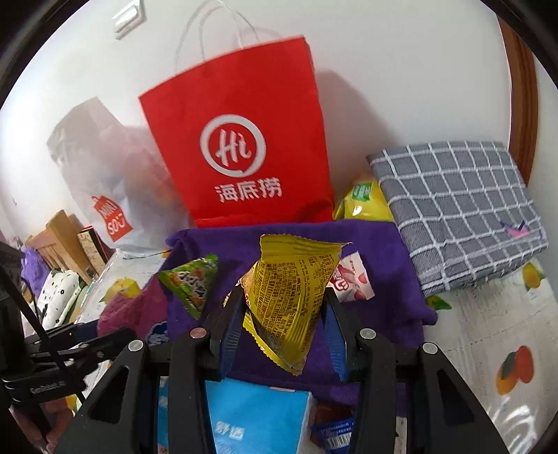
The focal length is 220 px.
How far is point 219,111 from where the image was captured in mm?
211

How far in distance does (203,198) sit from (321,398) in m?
0.296

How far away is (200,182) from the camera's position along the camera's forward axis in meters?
0.285

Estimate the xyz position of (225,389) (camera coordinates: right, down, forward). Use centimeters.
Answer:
(-4.3, 11.3, 12.7)

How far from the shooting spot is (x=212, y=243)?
331mm

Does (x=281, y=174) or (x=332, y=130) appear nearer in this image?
(x=281, y=174)

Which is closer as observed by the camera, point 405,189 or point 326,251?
point 326,251

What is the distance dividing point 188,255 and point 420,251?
0.332 m

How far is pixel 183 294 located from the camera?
9.38 inches

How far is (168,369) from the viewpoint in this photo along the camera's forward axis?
0.210 ft

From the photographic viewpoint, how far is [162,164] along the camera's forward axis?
330 millimetres

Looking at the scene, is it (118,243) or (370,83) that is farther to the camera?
(118,243)

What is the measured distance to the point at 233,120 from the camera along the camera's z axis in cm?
21.8

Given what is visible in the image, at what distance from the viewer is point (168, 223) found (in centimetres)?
33.7

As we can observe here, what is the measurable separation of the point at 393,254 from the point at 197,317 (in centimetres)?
25.0

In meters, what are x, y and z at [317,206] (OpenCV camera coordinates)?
(0.047, -0.043, 0.291)

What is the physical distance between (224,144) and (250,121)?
4.5 centimetres
